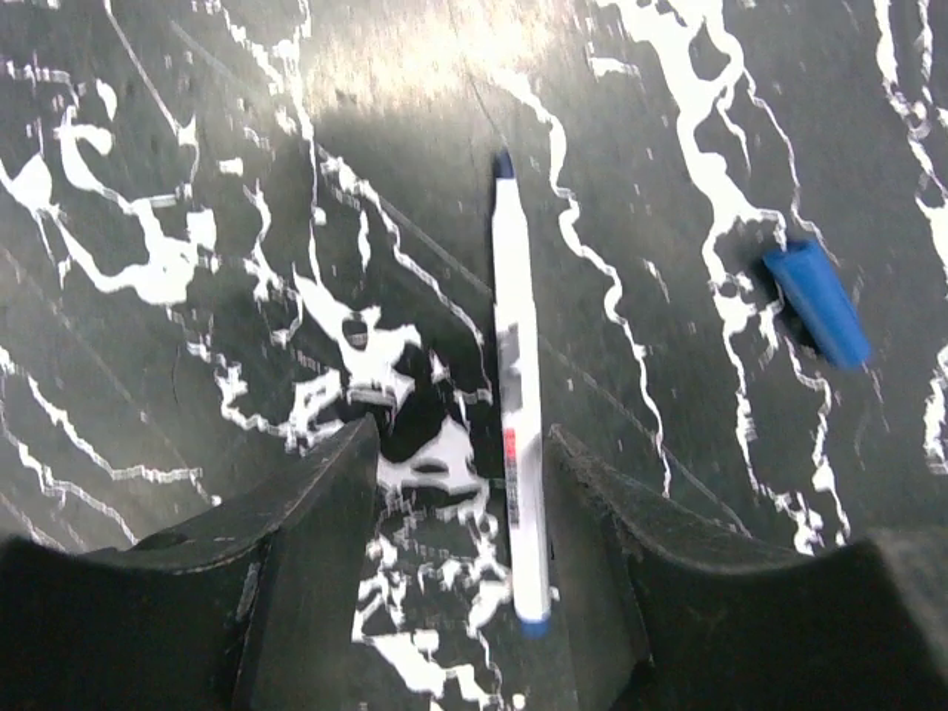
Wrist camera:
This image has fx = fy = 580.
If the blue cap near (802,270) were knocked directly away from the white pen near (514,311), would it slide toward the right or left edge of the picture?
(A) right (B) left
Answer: A
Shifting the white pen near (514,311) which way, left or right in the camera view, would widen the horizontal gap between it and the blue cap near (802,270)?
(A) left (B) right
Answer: A
